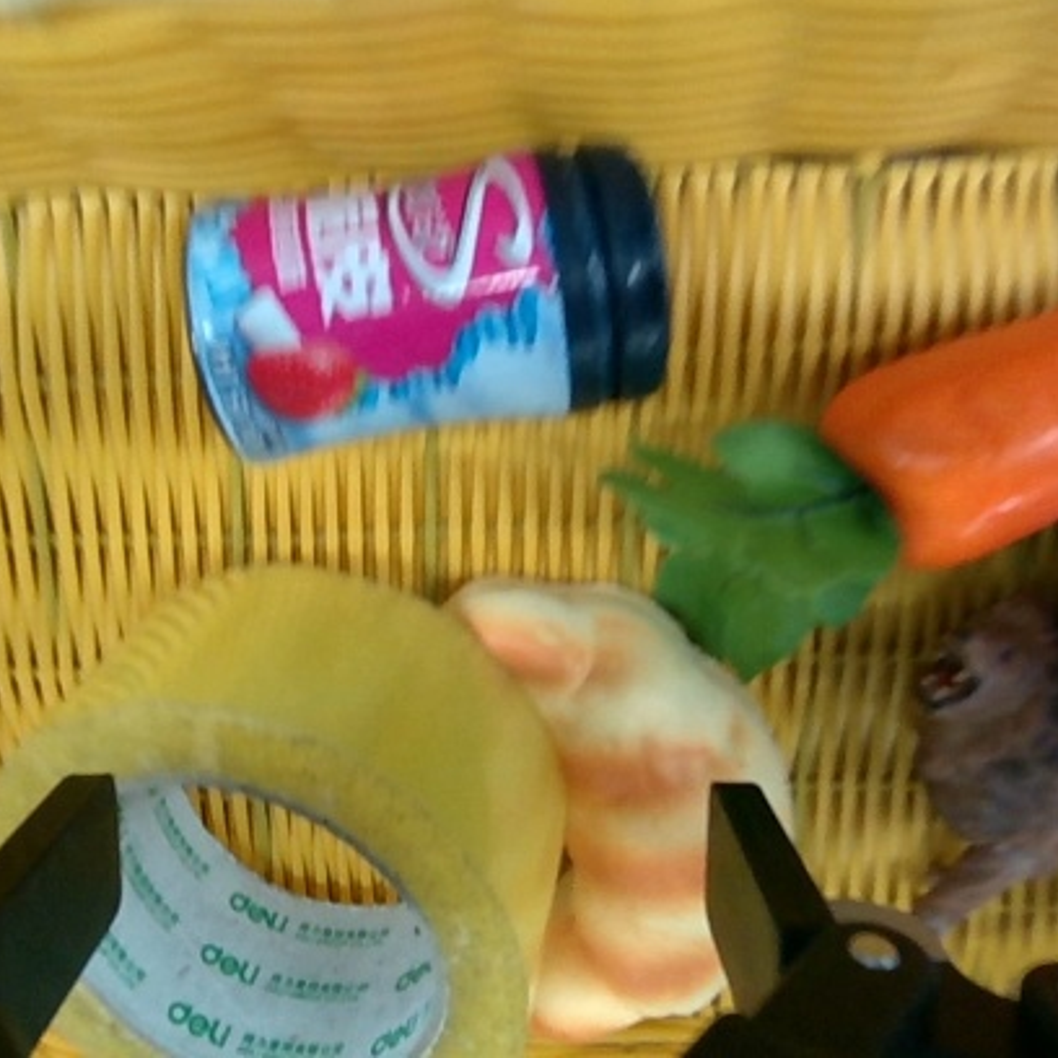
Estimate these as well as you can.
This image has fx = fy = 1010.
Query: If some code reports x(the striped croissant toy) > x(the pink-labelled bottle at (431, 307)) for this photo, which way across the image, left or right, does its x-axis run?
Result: right
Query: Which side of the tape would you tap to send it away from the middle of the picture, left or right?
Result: right
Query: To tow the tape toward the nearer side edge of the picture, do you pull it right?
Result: no
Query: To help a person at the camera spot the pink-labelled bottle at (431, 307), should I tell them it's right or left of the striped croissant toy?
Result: left
